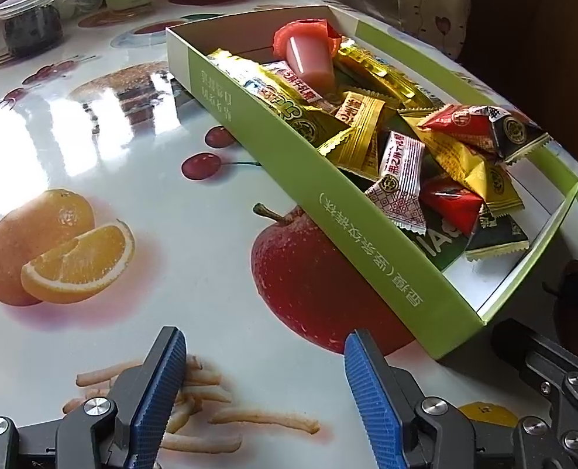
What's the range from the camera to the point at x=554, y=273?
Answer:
About 16.5 centimeters
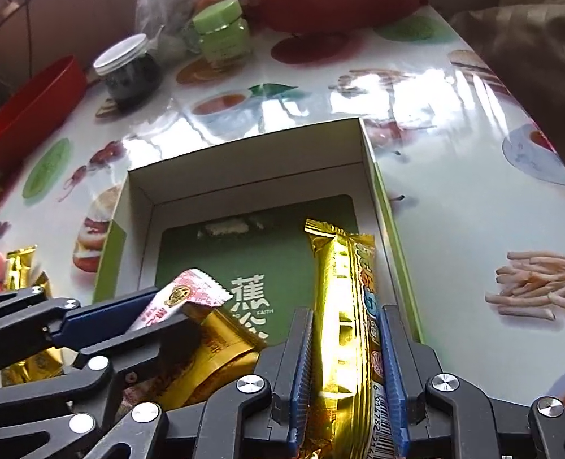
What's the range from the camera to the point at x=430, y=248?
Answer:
About 16.1 centimeters
